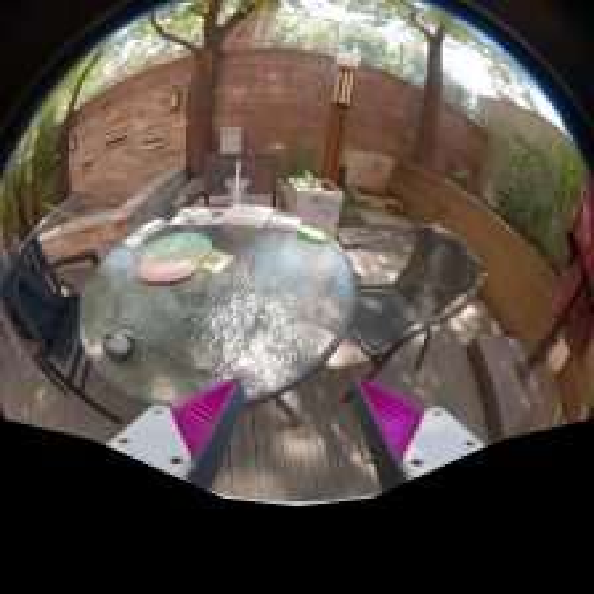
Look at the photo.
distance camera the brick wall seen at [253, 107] 8.1 feet.
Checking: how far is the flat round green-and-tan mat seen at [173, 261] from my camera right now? 1.8 feet.
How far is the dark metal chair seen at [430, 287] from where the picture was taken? 3.0 feet.
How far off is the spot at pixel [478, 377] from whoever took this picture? 3.4 feet.
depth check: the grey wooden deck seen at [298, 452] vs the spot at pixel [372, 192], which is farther The spot at pixel [372, 192].
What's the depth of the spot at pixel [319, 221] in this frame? 6.8 feet.
